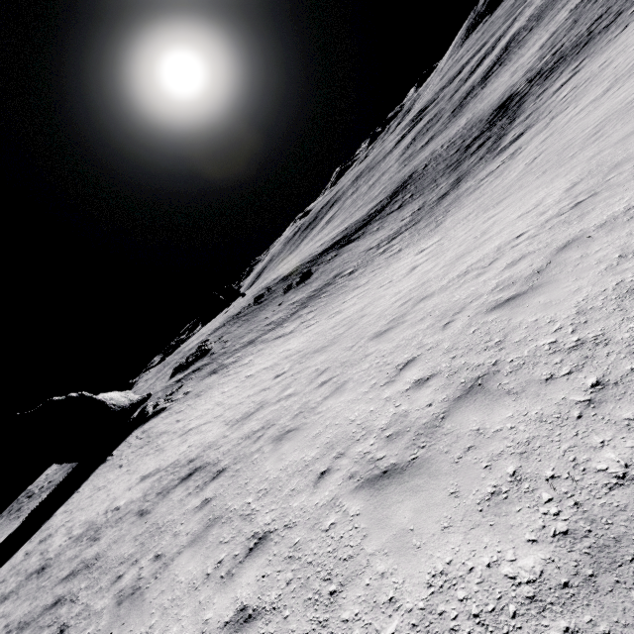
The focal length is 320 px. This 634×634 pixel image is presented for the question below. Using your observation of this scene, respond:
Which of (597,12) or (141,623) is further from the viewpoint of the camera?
(597,12)

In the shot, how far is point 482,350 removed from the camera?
528cm

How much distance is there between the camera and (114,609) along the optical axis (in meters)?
6.12

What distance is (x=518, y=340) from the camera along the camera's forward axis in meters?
4.87

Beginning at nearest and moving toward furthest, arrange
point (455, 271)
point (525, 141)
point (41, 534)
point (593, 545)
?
1. point (593, 545)
2. point (455, 271)
3. point (41, 534)
4. point (525, 141)

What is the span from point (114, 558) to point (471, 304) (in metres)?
11.0

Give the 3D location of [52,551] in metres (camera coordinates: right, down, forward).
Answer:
(-10.34, 9.14, 12.37)

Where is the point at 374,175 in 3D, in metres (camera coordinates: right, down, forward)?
(14.07, -34.26, 76.94)

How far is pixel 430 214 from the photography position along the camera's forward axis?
87.5 ft

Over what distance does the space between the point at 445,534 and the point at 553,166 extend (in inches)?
628

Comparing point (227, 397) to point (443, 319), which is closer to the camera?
point (443, 319)

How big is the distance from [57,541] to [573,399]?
18452 millimetres

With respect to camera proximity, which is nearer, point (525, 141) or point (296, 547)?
point (296, 547)

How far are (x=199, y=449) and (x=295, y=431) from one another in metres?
6.05

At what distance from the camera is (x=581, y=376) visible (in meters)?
3.56

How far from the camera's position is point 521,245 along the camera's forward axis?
8211mm

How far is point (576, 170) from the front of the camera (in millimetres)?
10383

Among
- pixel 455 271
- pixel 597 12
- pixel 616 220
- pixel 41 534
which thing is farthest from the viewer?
pixel 597 12

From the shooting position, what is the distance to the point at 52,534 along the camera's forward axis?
14.2m

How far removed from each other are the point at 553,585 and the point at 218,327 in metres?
45.0

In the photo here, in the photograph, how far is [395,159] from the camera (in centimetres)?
6738

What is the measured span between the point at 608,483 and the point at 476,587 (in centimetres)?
134

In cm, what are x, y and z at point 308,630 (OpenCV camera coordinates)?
(-8, 314, 317)
